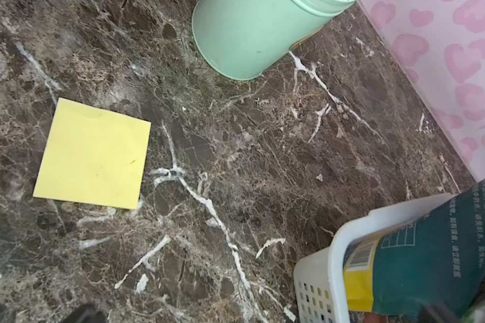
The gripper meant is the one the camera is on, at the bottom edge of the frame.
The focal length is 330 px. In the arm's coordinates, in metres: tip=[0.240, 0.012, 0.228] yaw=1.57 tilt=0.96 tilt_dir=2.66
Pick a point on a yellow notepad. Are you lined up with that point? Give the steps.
Yellow notepad: pixel (94, 155)
Where the gripper would land if lowered straight down: (110, 283)
Error right in the image ~ -0.028 m
Error up in the image ~ 0.095 m
Image right, in the arm's axes = (cos(yaw), sin(yaw)) = (cos(1.57), sin(1.57)) = (0.001, 1.000)
Image up, in the arm's axes = (-sin(yaw), cos(yaw)) = (-1.000, 0.001)
Move = error right * image right + error up * image up = -0.028 * (0.001, 1.000) + 0.095 * (-1.000, 0.001) = (-0.095, -0.028) m
Target = tip + move = (0.240, 0.012) + (-0.095, -0.028) = (0.145, -0.016) m
Length of the move = sqrt((-0.095)**2 + (-0.028)**2) = 0.099 m
Lined up (within 0.02 m)? 0.099 >= 0.02, so no
